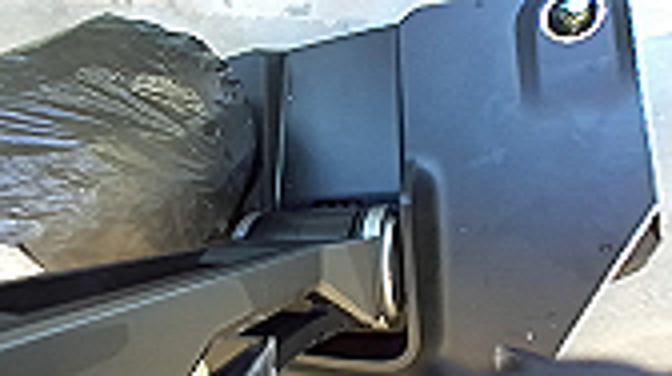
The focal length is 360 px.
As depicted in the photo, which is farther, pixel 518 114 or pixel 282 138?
pixel 282 138

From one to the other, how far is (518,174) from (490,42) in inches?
5.83

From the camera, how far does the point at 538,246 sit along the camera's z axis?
35.9 centimetres

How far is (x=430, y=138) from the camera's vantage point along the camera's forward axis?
0.410 metres

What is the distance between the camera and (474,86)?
15.69 inches

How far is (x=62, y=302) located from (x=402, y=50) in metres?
0.405

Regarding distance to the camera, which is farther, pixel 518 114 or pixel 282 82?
pixel 282 82

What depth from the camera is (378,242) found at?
1.073 ft

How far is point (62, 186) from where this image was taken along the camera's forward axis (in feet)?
0.926

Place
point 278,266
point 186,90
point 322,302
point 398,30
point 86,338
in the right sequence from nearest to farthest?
point 86,338, point 278,266, point 322,302, point 186,90, point 398,30

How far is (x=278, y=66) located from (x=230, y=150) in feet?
0.681

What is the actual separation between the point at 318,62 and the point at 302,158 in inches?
5.63

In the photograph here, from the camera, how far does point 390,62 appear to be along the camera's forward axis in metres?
0.476

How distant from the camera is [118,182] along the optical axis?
30.3cm

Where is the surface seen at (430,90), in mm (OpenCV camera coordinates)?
(110, -113, 418)

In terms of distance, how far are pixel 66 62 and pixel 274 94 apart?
270 mm

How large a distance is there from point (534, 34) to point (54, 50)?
456 millimetres

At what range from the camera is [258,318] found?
0.198m

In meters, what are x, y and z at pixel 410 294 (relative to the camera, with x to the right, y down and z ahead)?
(0.076, 0.108, 0.366)

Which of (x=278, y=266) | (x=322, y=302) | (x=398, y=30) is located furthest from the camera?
(x=398, y=30)

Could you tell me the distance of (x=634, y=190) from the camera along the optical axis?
0.334m

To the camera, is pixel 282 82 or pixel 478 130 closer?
pixel 478 130

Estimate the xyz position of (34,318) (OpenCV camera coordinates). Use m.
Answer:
(-0.108, 0.047, 0.129)
